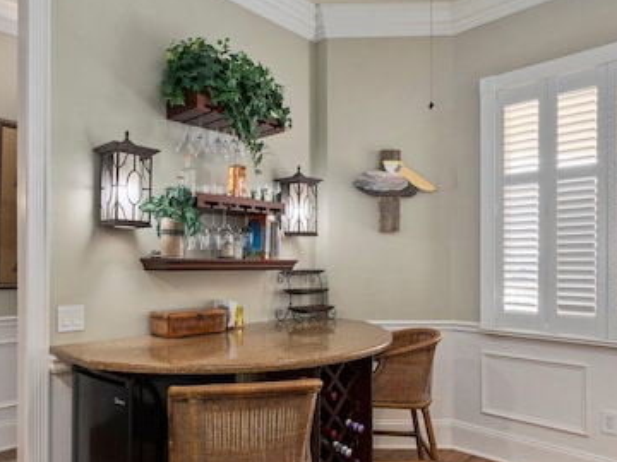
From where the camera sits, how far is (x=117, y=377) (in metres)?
2.03

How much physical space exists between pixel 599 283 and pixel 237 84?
2.36m

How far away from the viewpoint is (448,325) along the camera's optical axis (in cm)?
368

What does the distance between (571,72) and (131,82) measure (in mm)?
2573

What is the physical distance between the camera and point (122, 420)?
6.54 ft

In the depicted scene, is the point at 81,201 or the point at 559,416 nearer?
the point at 81,201

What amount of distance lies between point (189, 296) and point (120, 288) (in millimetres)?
442

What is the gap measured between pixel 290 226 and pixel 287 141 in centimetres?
64

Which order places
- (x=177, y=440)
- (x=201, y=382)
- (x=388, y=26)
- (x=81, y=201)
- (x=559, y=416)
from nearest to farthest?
(x=177, y=440), (x=201, y=382), (x=81, y=201), (x=559, y=416), (x=388, y=26)

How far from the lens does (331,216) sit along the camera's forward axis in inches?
150

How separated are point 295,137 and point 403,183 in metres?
0.83

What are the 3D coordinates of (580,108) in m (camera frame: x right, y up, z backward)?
(1.62, 0.73, -3.20)

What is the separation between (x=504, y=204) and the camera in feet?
11.4

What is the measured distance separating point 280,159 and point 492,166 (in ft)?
4.69

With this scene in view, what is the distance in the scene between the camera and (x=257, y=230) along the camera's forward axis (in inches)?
126

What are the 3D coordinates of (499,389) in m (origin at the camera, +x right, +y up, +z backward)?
(1.28, -1.07, -3.47)

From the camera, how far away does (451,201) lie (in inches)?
147

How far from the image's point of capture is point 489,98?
3576mm

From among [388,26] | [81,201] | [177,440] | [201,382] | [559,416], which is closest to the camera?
[177,440]

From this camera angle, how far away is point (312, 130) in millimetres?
3906

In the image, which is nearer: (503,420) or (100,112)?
(100,112)

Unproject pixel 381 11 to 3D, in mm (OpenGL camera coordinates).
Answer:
(511, 1554, -3794)

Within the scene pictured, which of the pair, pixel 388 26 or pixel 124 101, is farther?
pixel 388 26
